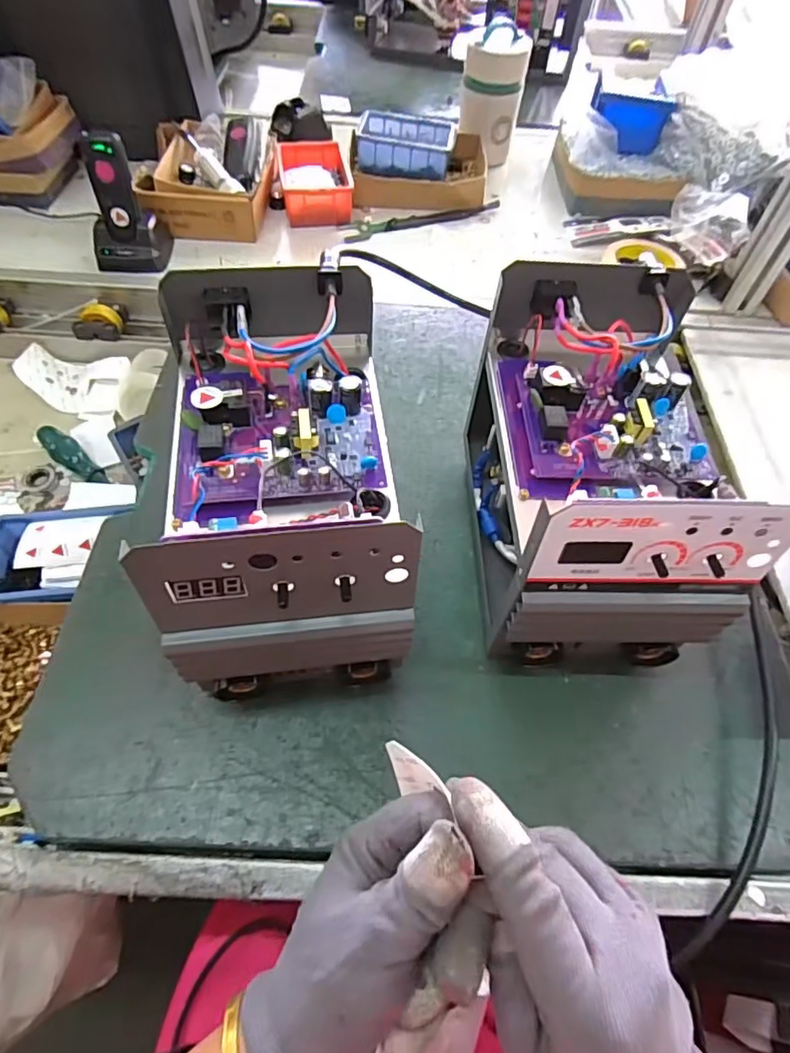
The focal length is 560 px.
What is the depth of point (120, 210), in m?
0.65
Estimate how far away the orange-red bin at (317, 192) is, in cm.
81.6
